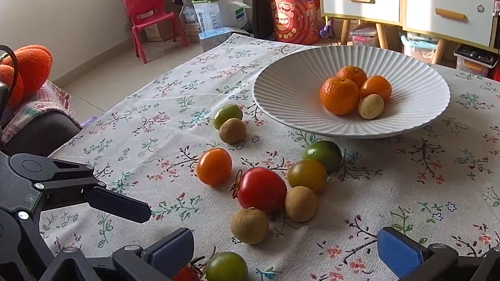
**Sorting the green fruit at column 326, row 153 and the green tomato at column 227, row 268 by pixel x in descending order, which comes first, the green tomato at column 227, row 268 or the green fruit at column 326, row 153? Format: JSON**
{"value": "the green fruit"}

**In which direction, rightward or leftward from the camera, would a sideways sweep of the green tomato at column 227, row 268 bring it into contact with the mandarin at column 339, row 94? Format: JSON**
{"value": "rightward"}

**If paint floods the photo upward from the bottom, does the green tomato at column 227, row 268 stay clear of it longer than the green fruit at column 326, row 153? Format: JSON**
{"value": "no"}

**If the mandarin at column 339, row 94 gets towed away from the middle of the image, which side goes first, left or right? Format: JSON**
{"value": "right"}

